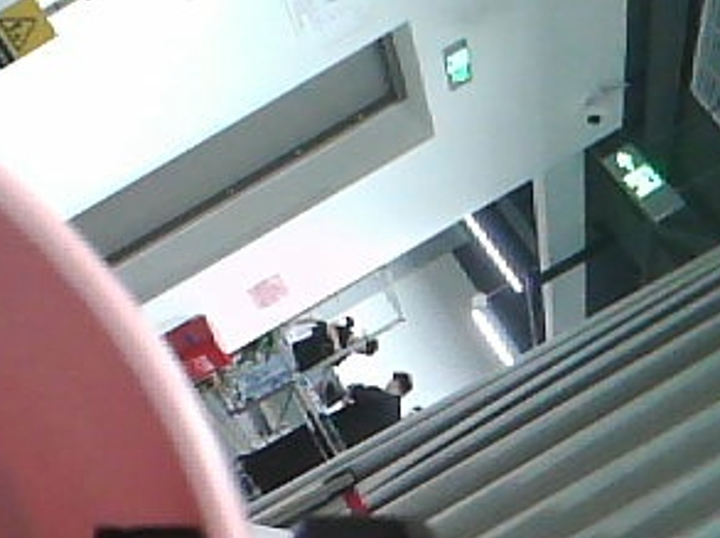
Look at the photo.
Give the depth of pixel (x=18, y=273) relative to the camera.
5.0 in
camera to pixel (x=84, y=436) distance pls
5.4 in
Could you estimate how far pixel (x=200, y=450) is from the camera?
4.0 in
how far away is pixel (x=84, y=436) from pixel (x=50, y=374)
0.3 in
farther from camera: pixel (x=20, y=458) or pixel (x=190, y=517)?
pixel (x=20, y=458)
